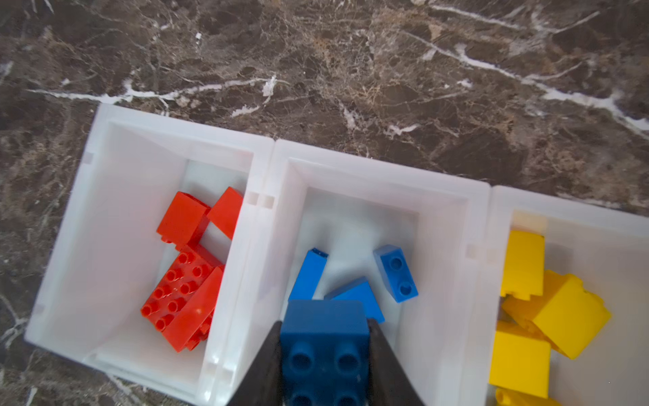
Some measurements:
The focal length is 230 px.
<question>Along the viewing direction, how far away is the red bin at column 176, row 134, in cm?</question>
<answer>about 14.1 cm</answer>
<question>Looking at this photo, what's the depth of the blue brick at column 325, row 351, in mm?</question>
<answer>about 76 mm</answer>
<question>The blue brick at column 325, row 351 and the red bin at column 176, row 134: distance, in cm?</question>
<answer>about 14.1 cm</answer>
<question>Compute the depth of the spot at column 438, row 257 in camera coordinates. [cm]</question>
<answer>about 14.1 cm</answer>
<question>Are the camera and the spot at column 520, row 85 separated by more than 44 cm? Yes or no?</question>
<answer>no</answer>
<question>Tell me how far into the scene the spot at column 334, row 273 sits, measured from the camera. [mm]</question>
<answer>about 196 mm</answer>
